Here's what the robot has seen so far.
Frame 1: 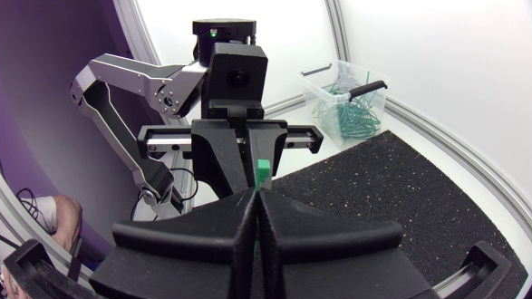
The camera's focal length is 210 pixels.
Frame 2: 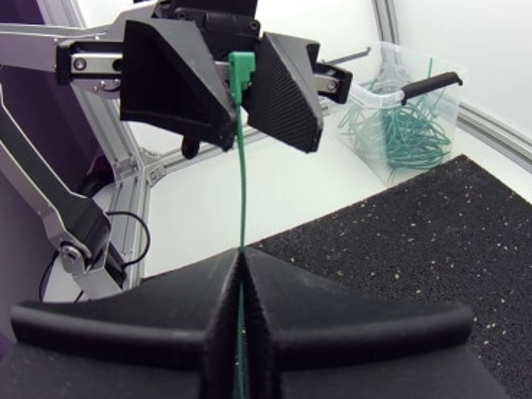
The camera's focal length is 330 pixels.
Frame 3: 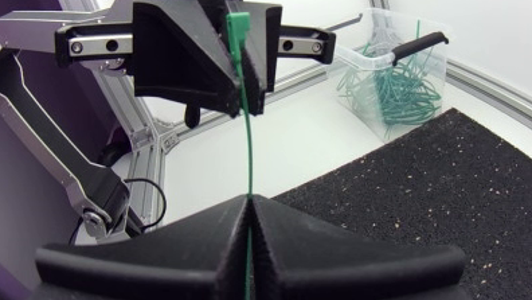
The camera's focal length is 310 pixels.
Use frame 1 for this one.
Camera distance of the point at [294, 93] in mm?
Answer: 822 mm, roughly.
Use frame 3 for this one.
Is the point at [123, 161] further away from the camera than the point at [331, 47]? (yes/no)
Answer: Yes.
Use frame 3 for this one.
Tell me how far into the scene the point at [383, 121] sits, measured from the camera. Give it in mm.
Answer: The point at [383, 121] sits about 494 mm away.
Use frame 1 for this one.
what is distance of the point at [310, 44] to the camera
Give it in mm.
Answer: Maybe 726 mm.
